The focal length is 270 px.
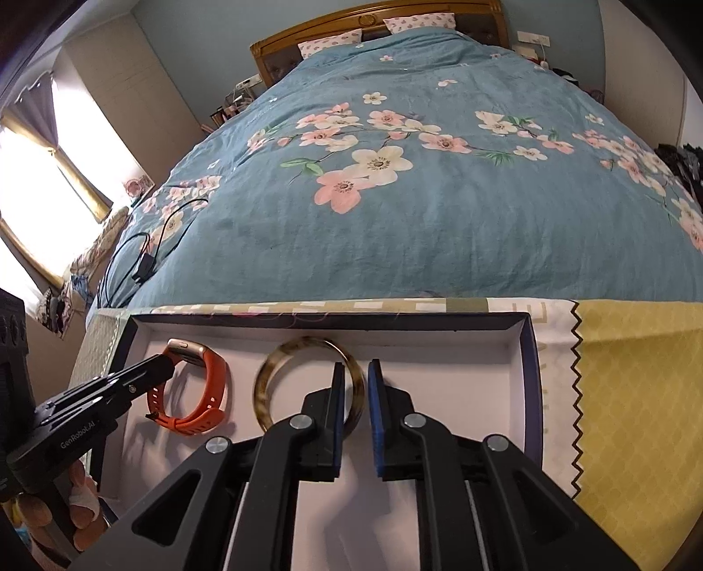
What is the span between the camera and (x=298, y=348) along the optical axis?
14.7cm

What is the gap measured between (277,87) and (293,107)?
86.2 centimetres

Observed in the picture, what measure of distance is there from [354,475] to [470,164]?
14.84 inches

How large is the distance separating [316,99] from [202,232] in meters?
0.492

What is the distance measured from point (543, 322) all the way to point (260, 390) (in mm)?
155

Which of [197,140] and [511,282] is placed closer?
[511,282]

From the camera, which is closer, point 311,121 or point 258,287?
point 258,287

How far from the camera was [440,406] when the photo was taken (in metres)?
0.116

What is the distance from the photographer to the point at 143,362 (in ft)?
0.440

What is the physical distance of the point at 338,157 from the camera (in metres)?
0.361

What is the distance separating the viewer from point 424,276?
10.82 inches

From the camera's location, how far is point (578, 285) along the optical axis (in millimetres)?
209

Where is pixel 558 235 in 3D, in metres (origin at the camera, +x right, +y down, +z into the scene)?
(0.220, -0.074, 0.221)

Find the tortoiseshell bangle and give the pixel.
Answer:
[264,387]

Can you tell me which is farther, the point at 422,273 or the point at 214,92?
the point at 214,92

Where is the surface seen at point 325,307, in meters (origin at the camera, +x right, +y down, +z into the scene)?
(-0.013, 0.001, 0.130)

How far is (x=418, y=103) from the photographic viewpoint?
0.498m

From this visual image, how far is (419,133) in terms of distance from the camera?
15.13 inches
